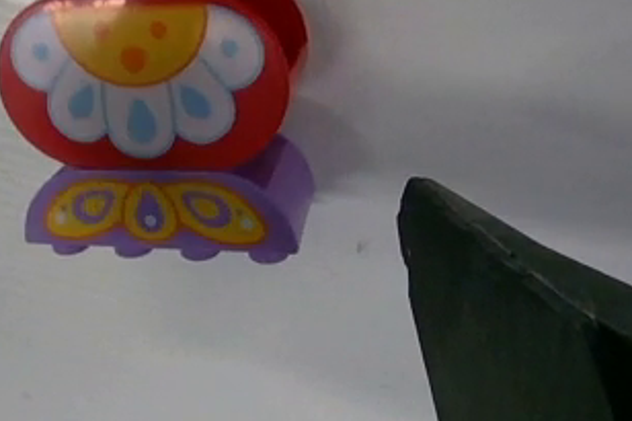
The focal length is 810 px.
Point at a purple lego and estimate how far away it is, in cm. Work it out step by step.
Location: (134, 212)
Endpoints: (33, 199), (310, 199)
Size in the image = 310 - 33 = 277 px
True size ≈ 6.2 cm
Distance = focal length · true size / size in the image = 810 · 6.2 / 277 = 18.1 cm
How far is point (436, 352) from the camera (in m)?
0.125
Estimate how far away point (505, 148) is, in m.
0.181
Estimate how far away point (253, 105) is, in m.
0.159
